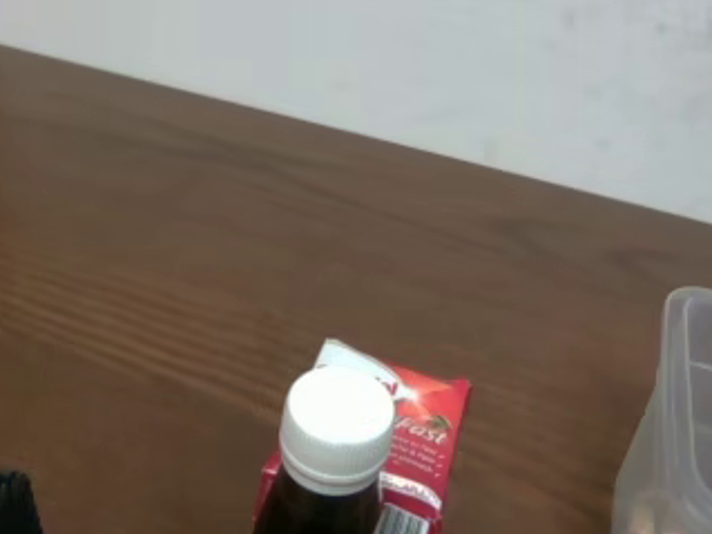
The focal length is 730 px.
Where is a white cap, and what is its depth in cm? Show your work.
Position in the image: (338, 425)
Edge pixels: (326, 495), (346, 369)
Span in pixels = √((346 - 326)² + (495 - 369)²) = 128 px
True span ≈ 3.4 cm
Depth = focal length · true span / span in pixels = 730 · 3.4 / 128 = 19.4 cm
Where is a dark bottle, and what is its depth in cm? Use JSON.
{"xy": [318, 521], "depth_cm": 19.2}
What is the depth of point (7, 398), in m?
0.325
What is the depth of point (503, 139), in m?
0.613
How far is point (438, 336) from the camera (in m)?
0.413
